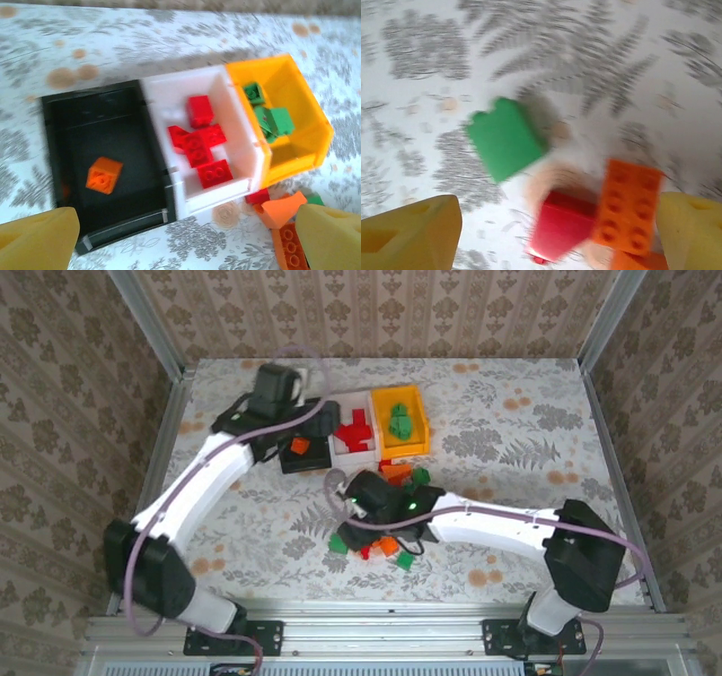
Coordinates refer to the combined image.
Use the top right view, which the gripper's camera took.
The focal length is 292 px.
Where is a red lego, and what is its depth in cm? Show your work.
Location: (562, 224)
Edge pixels: (534, 219), (587, 238)
Size in the image = √((587 - 534)² + (238 - 219)²) = 56 px
Real size ≈ 2.9 cm
Distance = focal length · real size / size in the image = 292 · 2.9 / 56 = 15.1 cm
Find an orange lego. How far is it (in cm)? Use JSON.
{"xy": [629, 205], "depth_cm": 16.1}
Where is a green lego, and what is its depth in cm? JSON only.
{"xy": [505, 139], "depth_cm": 16.2}
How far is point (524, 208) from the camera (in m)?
0.187
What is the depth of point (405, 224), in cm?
7.1
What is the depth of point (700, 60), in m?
0.186
